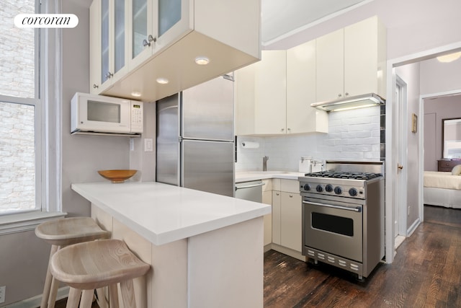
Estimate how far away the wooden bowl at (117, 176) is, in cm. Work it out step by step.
Edges: (97, 172), (137, 172)
Actual span ~ 32.3 cm
Span in pixels = 137 - 97 = 40 px
Focal length ~ 240 px
Depth = focal length * actual span / span in pixels = 240 * 32.3 / 40 = 193.8 cm
